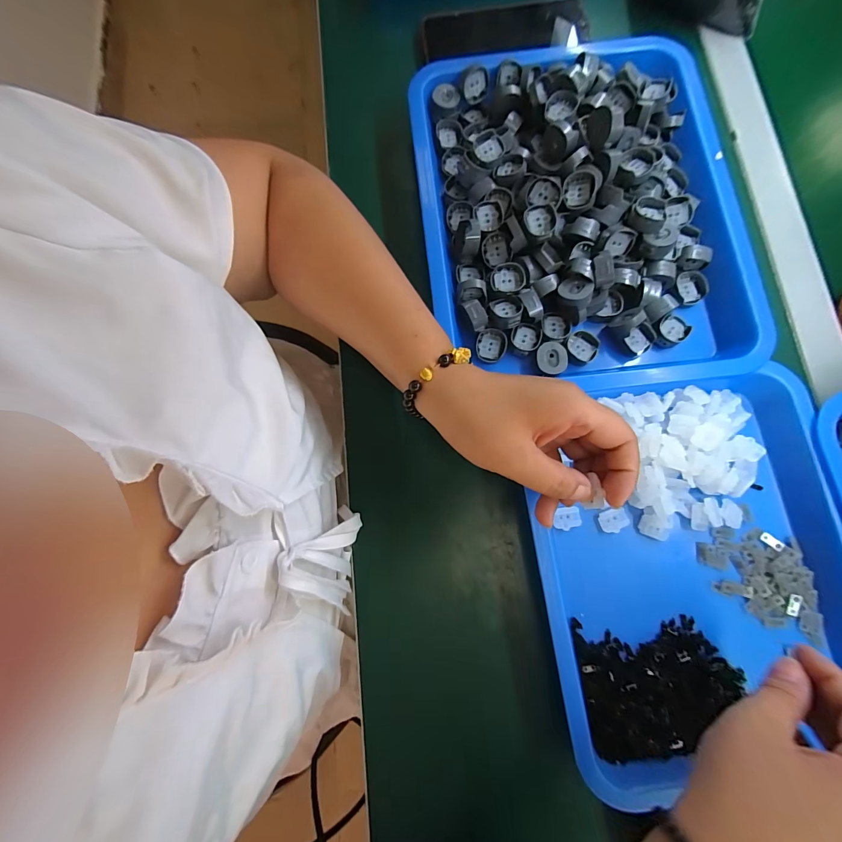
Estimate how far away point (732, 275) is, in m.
0.294
